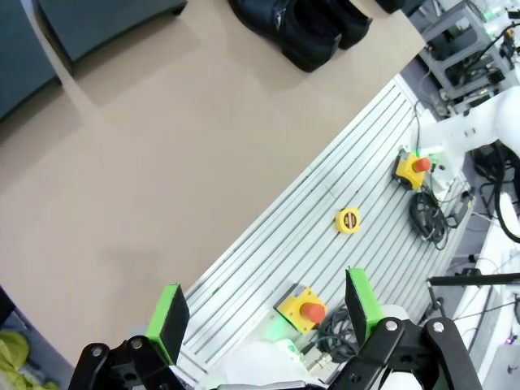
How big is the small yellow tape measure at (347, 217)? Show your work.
Actual size ≈ 5.5 cm
Opposite edges: (347, 209), (347, 232)
Apparent size = 232 − 209 = 23 px
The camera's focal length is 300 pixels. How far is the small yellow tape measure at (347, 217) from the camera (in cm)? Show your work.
Distance = focal length × actual size / apparent size = 300 × 5.5 / 23 = 71.7 cm
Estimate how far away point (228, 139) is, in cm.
46.4
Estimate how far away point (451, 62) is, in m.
1.92
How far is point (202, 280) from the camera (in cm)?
55.5
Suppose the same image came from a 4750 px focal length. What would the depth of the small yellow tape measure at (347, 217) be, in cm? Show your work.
Distance = focal length × actual size / apparent size = 4750 × 5.5 / 23 = 1135.9 cm
